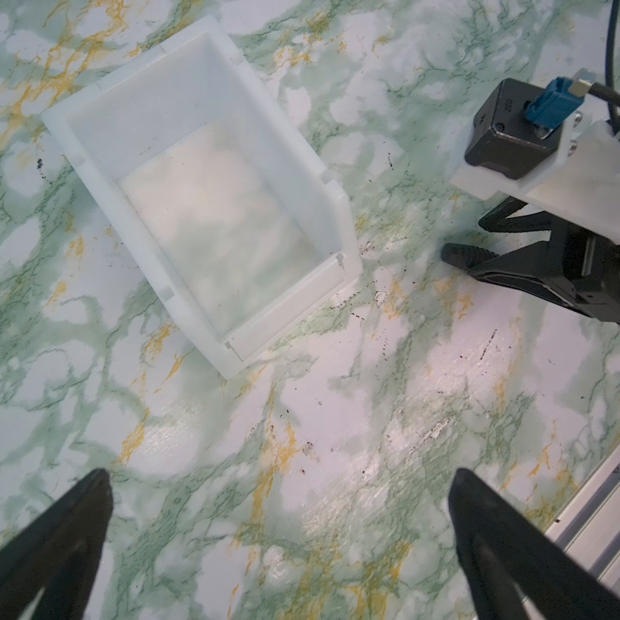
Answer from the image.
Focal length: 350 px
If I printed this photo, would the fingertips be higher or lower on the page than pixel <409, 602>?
Higher.
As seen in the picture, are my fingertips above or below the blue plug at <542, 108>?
Below.
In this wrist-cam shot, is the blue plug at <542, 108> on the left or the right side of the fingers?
Right.
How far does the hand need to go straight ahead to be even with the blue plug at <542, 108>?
About 10.9 cm.
